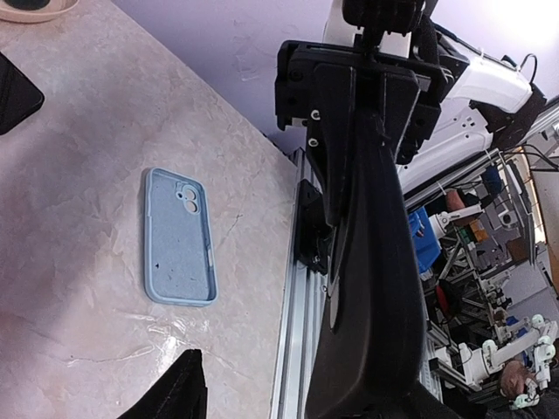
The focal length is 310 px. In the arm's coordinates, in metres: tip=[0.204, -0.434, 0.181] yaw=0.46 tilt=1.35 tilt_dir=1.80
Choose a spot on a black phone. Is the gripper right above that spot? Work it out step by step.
Black phone: pixel (22, 99)
Spot straight below the gripper: (119, 397)
Gap right in the image ≈ -0.200 m
Gap up in the image ≈ 0.198 m
Image right, in the arm's axes = (cos(yaw), sin(yaw)) = (cos(0.46), sin(0.46)) = (0.896, 0.444)
Image up, in the arm's axes = (-sin(yaw), cos(yaw)) = (-0.444, 0.896)
Move = gap right × image right + gap up × image up = -0.200 × (0.896, 0.444) + 0.198 × (-0.444, 0.896) = (-0.267, 0.089) m
Target = tip + move = (0.204, -0.434) + (-0.267, 0.089) = (-0.063, -0.345) m
Length of the move = √((-0.267)² + 0.089²) = 0.281 m
Lined up (within 0.02 m)? 0.281 ≥ 0.02, so no
